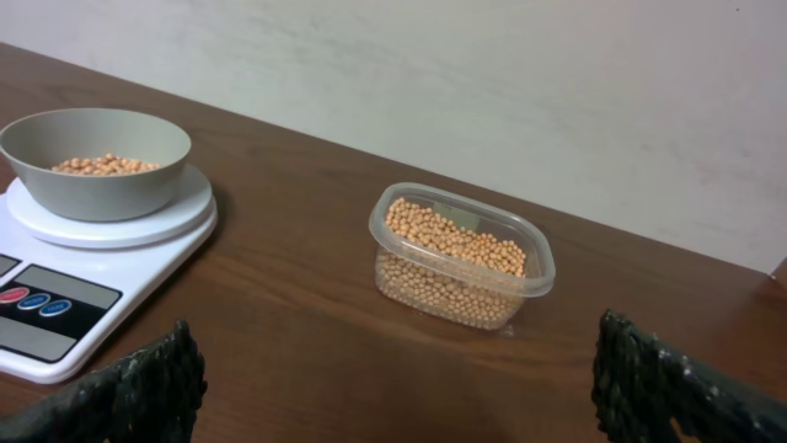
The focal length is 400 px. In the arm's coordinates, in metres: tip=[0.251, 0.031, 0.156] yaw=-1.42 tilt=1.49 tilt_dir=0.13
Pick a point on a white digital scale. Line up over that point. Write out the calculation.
White digital scale: at (83, 268)
Going straight down, the gripper lands: below the picture
Error right in the picture: about -0.185 m
Error up in the picture: about 0.154 m
Picture right, in the arm's axes = (cos(yaw), sin(yaw)) = (cos(-1.42), sin(-1.42)) = (0.150, -0.989)
Picture up, in the arm's axes = (-sin(yaw), cos(yaw)) = (0.989, 0.150)
Move = error right * picture right + error up * picture up = -0.185 * (0.150, -0.989) + 0.154 * (0.989, 0.150) = (0.125, 0.206) m
Goal = tip + move = (0.251, 0.031) + (0.125, 0.206) = (0.376, 0.237) m
Length of the move = sqrt(0.125^2 + 0.206^2) = 0.241 m
Lined up before moving (within 0.02 m)? 0.241 >= 0.02, so no
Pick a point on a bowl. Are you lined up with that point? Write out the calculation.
Bowl: at (55, 135)
Going straight down, the gripper lands: below the picture
Error right in the picture: about -0.256 m
Error up in the picture: about 0.241 m
Picture right, in the arm's axes = (cos(yaw), sin(yaw)) = (cos(-1.42), sin(-1.42)) = (0.150, -0.989)
Picture up, in the arm's axes = (-sin(yaw), cos(yaw)) = (0.989, 0.150)
Move = error right * picture right + error up * picture up = -0.256 * (0.150, -0.989) + 0.241 * (0.989, 0.150) = (0.200, 0.289) m
Goal = tip + move = (0.251, 0.031) + (0.200, 0.289) = (0.451, 0.320) m
Length of the move = sqrt(0.200^2 + 0.289^2) = 0.351 m
Lined up (within 0.02 m)? 0.351 >= 0.02, so no
